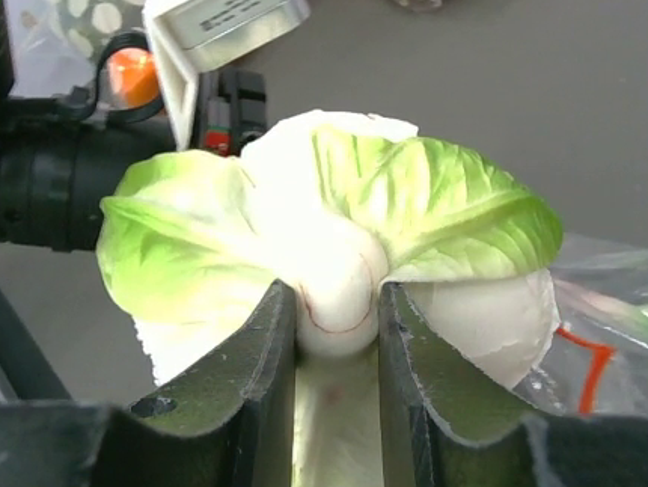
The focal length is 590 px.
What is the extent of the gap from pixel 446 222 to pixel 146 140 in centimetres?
12.9

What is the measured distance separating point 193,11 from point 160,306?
0.298 ft

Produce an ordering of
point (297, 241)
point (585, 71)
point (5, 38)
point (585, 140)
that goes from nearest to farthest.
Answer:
point (297, 241) < point (5, 38) < point (585, 140) < point (585, 71)

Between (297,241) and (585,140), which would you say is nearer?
(297,241)

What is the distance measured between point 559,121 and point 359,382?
1.104ft

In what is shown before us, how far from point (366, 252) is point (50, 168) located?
0.430 feet

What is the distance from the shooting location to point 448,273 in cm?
14.7

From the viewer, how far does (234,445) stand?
6.4cm

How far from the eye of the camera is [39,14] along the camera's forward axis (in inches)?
23.22

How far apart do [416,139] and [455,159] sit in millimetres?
12

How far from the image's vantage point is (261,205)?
0.157 m

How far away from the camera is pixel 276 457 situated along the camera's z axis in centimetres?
9.8

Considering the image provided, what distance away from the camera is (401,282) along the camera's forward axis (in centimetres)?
14.5

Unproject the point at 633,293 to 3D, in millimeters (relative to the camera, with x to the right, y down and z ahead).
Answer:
(180, 29, 334)

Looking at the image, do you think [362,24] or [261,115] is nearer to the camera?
[261,115]

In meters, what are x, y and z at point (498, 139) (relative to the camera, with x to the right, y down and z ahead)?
(0.129, -0.077, 0.427)

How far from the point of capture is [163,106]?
241mm

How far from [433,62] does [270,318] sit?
0.426 meters

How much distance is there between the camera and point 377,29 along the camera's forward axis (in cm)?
54.1

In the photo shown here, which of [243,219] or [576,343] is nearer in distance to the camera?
[243,219]

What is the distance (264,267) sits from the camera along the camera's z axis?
148 millimetres

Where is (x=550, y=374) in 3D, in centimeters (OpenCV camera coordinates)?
(12.7, 7.4, 32.8)

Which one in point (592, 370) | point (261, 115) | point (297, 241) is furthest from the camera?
point (592, 370)
